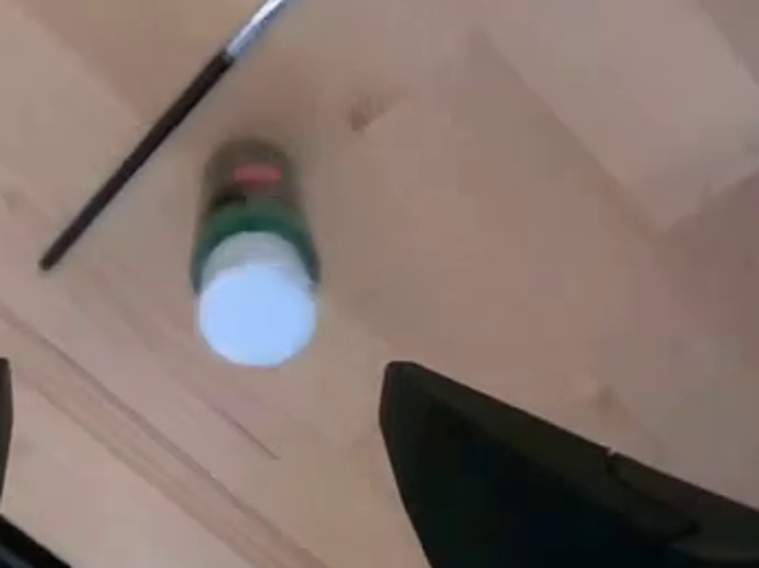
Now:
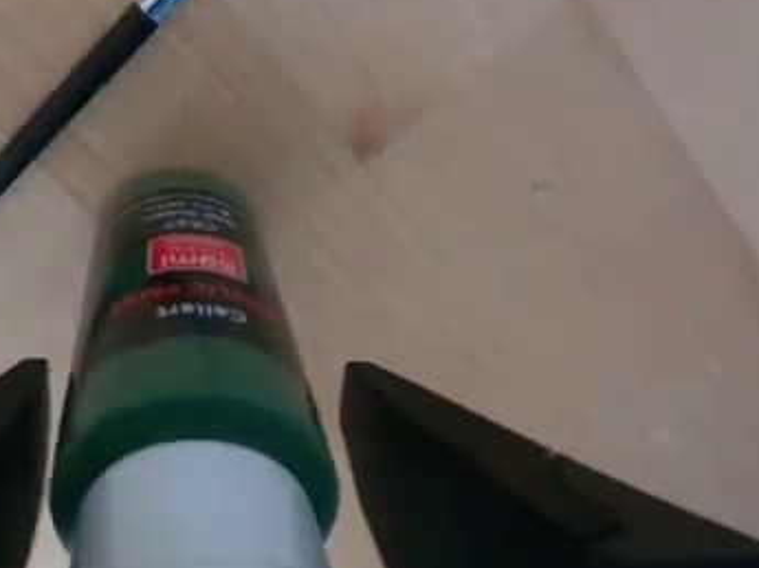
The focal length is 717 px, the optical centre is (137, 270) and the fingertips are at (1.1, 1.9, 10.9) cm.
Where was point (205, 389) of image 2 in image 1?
[258, 214]
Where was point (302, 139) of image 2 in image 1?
[320, 120]
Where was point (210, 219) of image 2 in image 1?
[266, 158]
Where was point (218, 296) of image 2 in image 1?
[267, 186]
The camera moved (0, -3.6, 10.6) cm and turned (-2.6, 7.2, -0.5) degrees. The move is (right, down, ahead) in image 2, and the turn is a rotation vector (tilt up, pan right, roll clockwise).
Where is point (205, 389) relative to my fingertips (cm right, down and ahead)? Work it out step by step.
Match in image 1: (258, 214)
Lens distortion: small
Without the rotation = (258, 214) rotated by (2.6, -7.2, 0.5) degrees = (168, 183)
Parallax in y = 183 − 389 = -206 px
Pixels from centre = 183 − 270 = -87 px
Depth = (focal length × move down − pixels from centre × move ahead) / parallax = (717 × (-3.6) − (-87) × 10.6) / (-206) = (-2581.2 − (-922.2)) / (-206) = -1659 / (-206) = 8.1 cm
Right of the camera = (x − centre x) × depth / focal length = (205 − 137) × 8.1 / 717 = 0.8 cm
Down from the camera = (y − centre y) × depth / focal length = (389 − 270) × 8.1 / 717 = 1.3 cm
From the fingertips = (right, down, depth) − fingertips = (0.8, 1.3, 8.1) − (1.1, 1.9, 10.9) = (-0.3, -0.6, -2.8) cm
If I closed now, would that point be between the fingertips? maybe
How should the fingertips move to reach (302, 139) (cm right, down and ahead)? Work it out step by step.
Match in image 1: (320, 120)
Lens distortion: small
Without the rotation = (320, 120) rotated by (2.6, -7.2, 0.5) degrees = (229, 91)
Parallax in x = 229 − 302 = -73 px
Pixels from centre = 229 − 137 = 92 px
Depth = (focal length × move right − pixels from centre × move ahead) / parallax = (717 × 0 − 92 × 10.6) / (-73) = (0 − 975.2) / (-73) = -975.2 / (-73) = 13.4 cm
Right of the camera = (x − centre x) × depth / focal length = (302 − 137) × 13.4 / 717 = 3.1 cm
Down from the camera = (y − centre y) × depth / focal length = (139 − 270) × 13.4 / 717 = -2.4 cm
From the fingertips = (right, down, depth) − fingertips = (3.1, -2.4, 13.4) − (1.1, 1.9, 10.9) = (2.0, -4.3, 2.5) cm
If I closed now, would that point be between the fingertips? no
